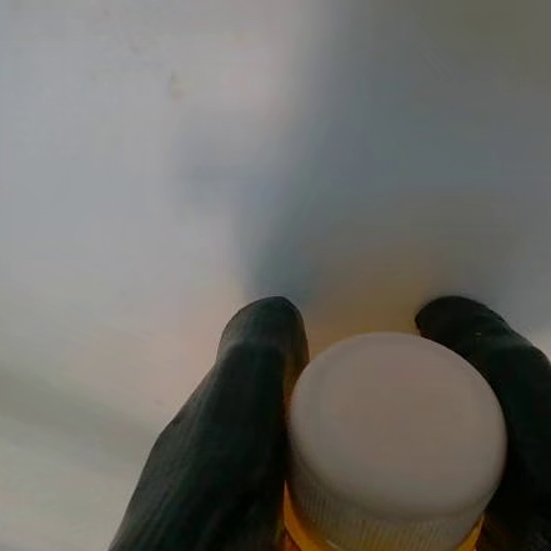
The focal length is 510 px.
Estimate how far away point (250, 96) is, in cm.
7.9
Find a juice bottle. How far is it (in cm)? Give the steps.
Position in the image: (392, 451)
Endpoints: (291, 464), (502, 470)
Span in the image = √((502 − 291)² + (470 − 464)²) = 211 px
Real span ≈ 2.6 cm
Distance from the camera = focal length × real span ÷ span in the image = 510 × 2.6 ÷ 211 = 6.3 cm
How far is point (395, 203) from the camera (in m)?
0.09
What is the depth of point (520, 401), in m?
0.07
